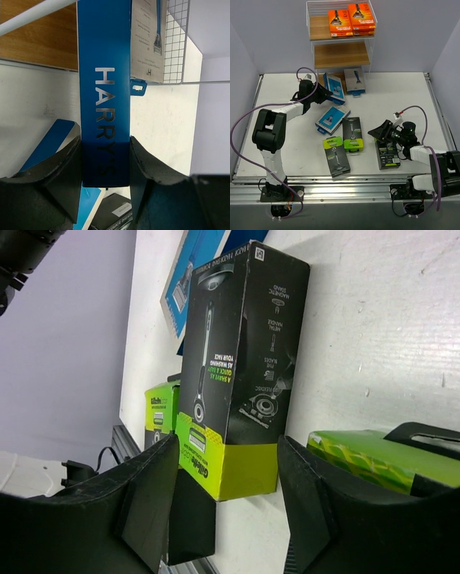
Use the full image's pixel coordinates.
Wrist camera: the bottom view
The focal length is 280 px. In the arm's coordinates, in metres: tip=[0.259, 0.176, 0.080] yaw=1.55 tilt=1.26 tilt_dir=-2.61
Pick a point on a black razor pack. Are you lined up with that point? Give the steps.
Black razor pack: at (237, 366)
Spot straight below the gripper: (323, 434)
Offset right in the image ≈ -0.026 m
Offset up in the image ≈ 0.045 m
Image right, in the arm's axes = (cos(yaw), sin(yaw)) = (cos(1.55), sin(1.55)) = (0.021, 1.000)
Image up, in the arm's axes = (-sin(yaw), cos(yaw)) = (-1.000, 0.021)
Move = offset right × image right + offset up × image up = -0.026 × (0.021, 1.000) + 0.045 × (-1.000, 0.021) = (-0.046, -0.025) m
Goal = tip + move = (0.259, 0.176) + (-0.046, -0.025) = (0.213, 0.151) m
Length of the move = √((-0.046)² + (-0.025)²) = 0.052 m
Lined up (within 0.02 m)? 0.052 ≥ 0.02, so no
